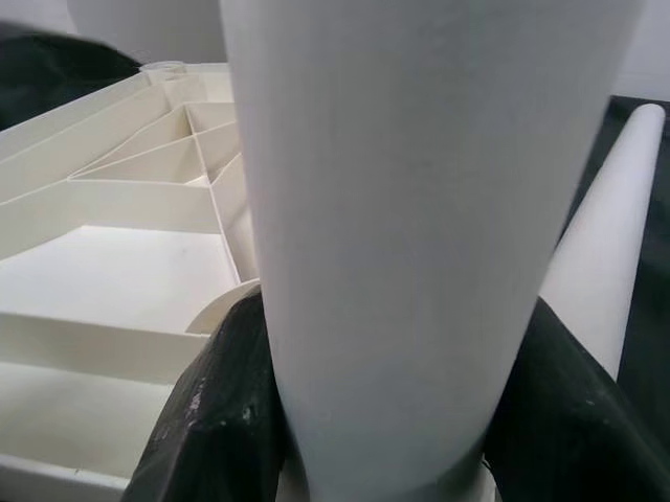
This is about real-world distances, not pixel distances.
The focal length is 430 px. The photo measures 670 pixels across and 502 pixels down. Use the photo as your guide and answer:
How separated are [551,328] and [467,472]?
0.025m

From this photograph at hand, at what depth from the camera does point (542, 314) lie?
6.4 centimetres

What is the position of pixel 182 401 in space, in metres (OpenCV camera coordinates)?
(-0.021, 0.022, 0.057)

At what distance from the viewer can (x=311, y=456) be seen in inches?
2.47

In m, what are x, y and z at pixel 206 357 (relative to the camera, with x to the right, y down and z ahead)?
(-0.019, 0.017, 0.061)

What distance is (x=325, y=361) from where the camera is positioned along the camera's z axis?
2.18 inches

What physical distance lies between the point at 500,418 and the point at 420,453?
0.013 metres

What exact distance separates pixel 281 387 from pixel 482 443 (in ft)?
0.104

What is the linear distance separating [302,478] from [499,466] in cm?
2.9

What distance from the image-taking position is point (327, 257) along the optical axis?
0.052 m

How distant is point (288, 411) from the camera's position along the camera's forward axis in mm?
62

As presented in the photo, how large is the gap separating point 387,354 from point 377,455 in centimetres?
1.7

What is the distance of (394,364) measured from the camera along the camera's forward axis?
0.174 feet

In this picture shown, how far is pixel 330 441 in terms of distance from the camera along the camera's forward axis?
2.37 inches

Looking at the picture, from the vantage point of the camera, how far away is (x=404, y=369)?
53 millimetres

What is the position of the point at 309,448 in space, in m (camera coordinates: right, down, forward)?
(-0.004, 0.030, 0.062)

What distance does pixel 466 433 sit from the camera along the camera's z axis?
6.0cm

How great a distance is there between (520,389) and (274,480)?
0.037 meters
